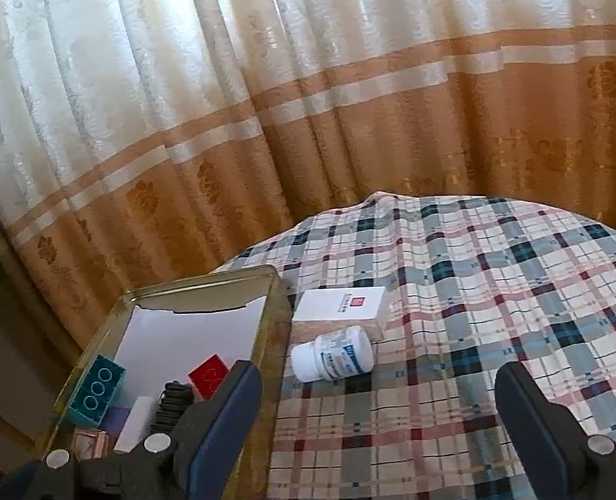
Can you see whether the spot at (x=447, y=292) or the spot at (x=231, y=276) is farther from the camera?
the spot at (x=231, y=276)
Distance of the spot at (x=102, y=54) from camera < 1 metre? Answer yes or no.
yes
Kindly provide the distance between the spot at (x=232, y=377) and the spot at (x=231, y=276).
0.276 metres
